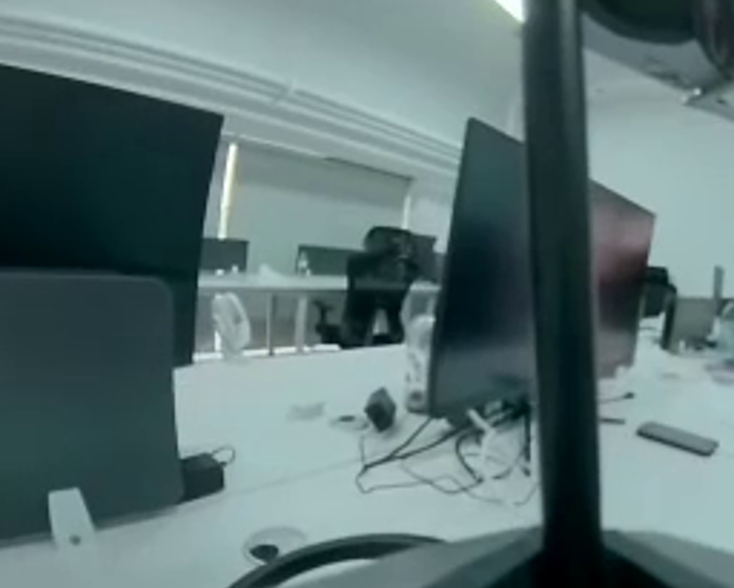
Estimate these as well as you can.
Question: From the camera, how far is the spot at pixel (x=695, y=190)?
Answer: Approximately 3.32m.

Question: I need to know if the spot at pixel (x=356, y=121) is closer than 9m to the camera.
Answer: Yes.

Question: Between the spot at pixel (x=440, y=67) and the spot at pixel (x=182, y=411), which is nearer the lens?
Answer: The spot at pixel (x=182, y=411).

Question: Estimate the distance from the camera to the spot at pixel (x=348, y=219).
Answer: Approximately 4.91m.

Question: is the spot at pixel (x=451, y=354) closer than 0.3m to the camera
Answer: No.

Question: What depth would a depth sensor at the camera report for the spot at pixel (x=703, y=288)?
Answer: Approximately 3.21m.

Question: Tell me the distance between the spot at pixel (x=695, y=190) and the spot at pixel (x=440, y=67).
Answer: Approximately 3.05m.

